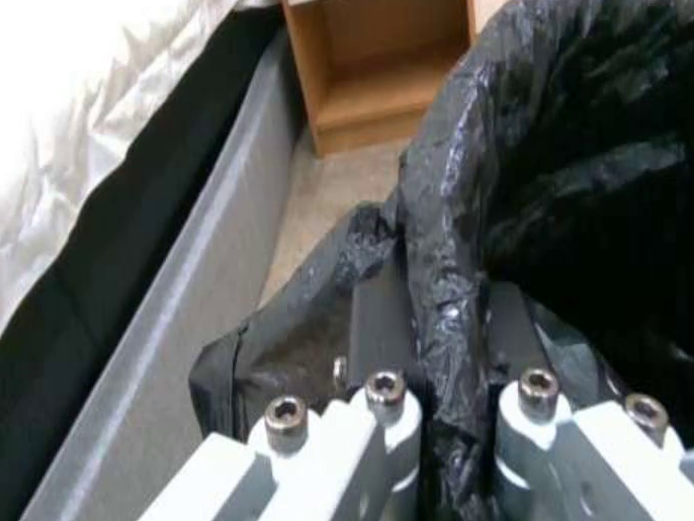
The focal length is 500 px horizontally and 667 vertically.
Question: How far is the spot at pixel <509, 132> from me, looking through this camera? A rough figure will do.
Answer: Approximately 0.15 m.

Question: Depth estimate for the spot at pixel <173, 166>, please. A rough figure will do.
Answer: Approximately 0.76 m.

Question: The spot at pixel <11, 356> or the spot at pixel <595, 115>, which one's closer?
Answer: The spot at pixel <595, 115>.

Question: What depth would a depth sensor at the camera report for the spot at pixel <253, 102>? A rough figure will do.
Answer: Approximately 1.02 m.

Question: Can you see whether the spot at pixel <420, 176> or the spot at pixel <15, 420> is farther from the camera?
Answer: The spot at pixel <15, 420>.

